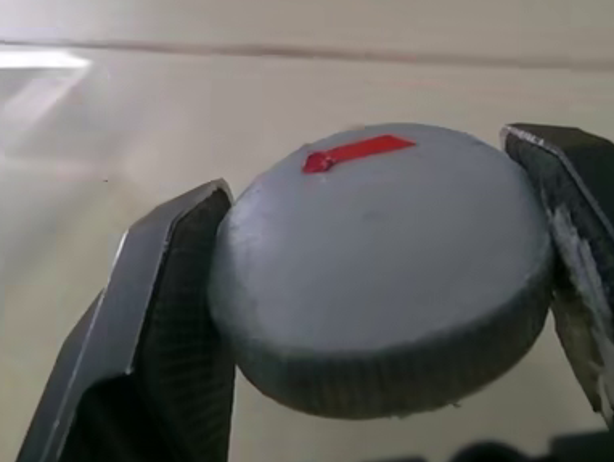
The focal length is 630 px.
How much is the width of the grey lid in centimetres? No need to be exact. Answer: 4 centimetres.
